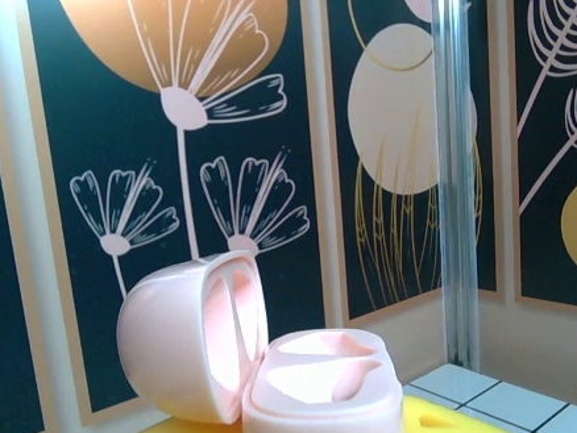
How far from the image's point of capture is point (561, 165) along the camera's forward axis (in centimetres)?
69.7

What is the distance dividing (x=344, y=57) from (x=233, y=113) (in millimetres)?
192

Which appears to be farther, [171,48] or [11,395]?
[171,48]

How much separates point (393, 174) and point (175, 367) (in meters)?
0.720

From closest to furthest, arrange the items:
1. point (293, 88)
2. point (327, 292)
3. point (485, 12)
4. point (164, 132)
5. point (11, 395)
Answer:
1. point (11, 395)
2. point (164, 132)
3. point (293, 88)
4. point (327, 292)
5. point (485, 12)

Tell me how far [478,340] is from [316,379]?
0.854 meters

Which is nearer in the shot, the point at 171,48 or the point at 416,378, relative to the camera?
the point at 171,48

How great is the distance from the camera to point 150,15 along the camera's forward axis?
0.544 metres

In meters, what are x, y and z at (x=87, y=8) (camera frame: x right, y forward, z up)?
(-0.189, 0.509, 0.197)

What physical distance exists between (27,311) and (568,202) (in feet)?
2.198

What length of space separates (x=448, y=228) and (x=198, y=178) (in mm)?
441

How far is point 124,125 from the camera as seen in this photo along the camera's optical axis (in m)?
0.534

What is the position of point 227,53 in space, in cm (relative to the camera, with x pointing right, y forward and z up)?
(-6.8, 59.7, 18.4)

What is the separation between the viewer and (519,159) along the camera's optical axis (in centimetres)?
74.7

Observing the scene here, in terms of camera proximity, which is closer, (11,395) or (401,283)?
(11,395)

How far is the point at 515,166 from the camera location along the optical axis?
754 mm

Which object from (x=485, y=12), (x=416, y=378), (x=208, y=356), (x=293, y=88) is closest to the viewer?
(x=208, y=356)

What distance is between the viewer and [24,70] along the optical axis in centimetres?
48.1

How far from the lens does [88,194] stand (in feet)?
1.699

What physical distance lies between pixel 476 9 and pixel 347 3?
0.717ft

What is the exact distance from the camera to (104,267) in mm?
529

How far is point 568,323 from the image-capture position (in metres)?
0.717

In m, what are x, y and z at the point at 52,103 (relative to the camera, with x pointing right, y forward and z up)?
(-0.217, 0.495, 0.104)
